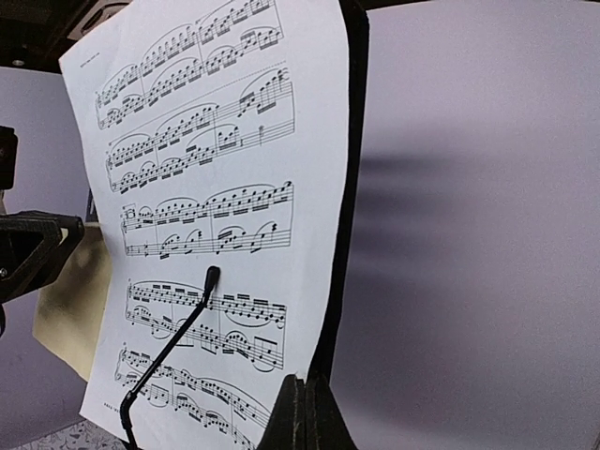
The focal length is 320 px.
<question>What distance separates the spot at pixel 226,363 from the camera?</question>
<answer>The range from the camera to the spot at pixel 226,363 is 139 millimeters.</answer>
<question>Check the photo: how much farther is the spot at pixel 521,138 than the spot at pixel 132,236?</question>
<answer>Compared with the spot at pixel 132,236, the spot at pixel 521,138 is farther from the lens by 185 millimeters.</answer>
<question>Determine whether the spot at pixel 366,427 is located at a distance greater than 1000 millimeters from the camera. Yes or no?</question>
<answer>No.</answer>
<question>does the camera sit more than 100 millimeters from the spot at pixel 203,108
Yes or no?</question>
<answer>Yes.</answer>
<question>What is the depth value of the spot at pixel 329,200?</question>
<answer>Along the camera's viewing axis, the spot at pixel 329,200 is 111 millimeters out.</answer>
